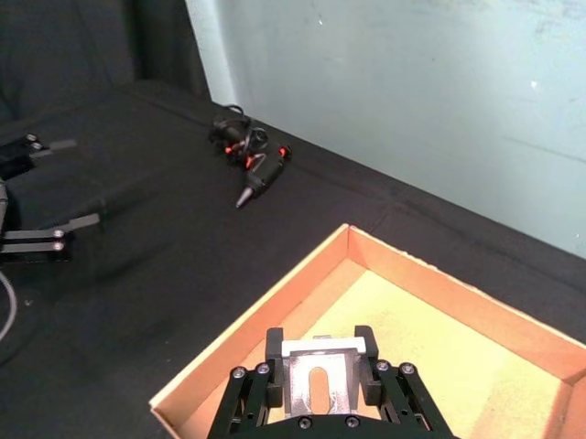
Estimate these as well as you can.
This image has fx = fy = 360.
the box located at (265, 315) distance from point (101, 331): 0.140 metres
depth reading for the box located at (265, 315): 0.270 metres
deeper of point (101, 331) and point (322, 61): point (322, 61)
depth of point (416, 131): 0.685 metres
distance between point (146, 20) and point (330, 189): 0.633 metres
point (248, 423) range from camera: 0.113 metres
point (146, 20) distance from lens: 0.764 metres
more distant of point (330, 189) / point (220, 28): point (220, 28)
